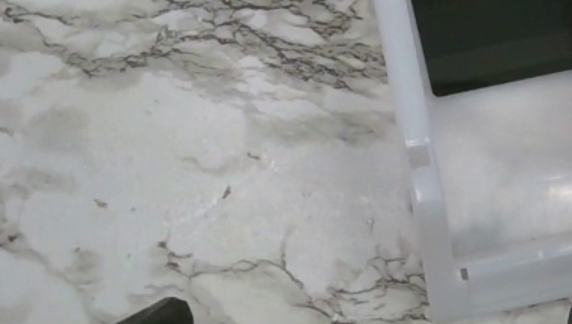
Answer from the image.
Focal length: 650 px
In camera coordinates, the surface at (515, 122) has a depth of 277 mm.
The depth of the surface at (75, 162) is 310 mm.
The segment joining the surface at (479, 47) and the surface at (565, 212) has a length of 82 mm.
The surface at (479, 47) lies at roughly 285 mm from the camera.
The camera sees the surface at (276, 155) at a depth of 295 mm.
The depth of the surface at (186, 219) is 296 mm.
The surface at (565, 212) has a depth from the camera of 265 mm.
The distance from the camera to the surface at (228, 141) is 300 mm.
